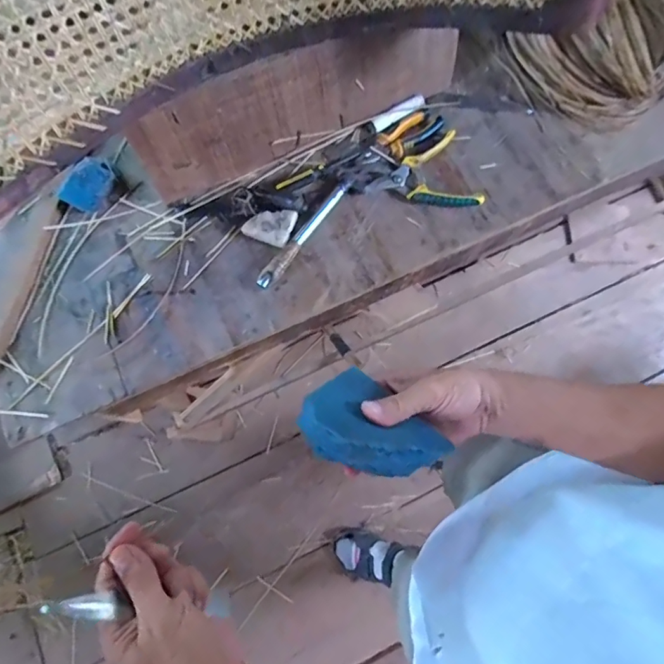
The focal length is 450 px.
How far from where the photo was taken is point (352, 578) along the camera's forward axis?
3.962 ft

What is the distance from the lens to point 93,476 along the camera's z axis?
1279 millimetres

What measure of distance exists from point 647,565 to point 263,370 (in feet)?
3.635

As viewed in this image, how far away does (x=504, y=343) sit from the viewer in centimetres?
141.4

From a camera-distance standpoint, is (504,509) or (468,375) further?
(504,509)

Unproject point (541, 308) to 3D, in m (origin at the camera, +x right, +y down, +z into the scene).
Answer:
(0.628, -0.069, 1.357)

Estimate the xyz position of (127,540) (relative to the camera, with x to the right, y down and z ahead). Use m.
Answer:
(-0.161, 0.164, 0.355)

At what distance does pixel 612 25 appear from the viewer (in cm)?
63.3

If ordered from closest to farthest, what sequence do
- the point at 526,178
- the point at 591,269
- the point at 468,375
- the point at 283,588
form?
the point at 468,375 → the point at 526,178 → the point at 283,588 → the point at 591,269

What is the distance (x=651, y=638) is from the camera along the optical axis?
23.2 centimetres

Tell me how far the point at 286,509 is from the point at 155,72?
3.559 feet

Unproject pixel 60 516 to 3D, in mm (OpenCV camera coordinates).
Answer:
(-742, 503, 1238)

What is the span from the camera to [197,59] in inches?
22.83

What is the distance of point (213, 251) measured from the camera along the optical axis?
69.6cm

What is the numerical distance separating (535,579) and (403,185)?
1.865 ft

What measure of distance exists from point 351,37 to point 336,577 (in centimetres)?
122.0

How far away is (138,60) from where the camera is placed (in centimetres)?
53.5

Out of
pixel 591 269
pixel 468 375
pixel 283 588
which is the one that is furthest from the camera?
pixel 591 269

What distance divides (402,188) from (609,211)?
107.3 cm

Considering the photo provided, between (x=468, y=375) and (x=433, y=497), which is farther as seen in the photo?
(x=433, y=497)

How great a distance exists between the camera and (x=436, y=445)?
38.0 cm

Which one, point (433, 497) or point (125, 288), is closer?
point (125, 288)

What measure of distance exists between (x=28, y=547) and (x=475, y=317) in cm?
138.6
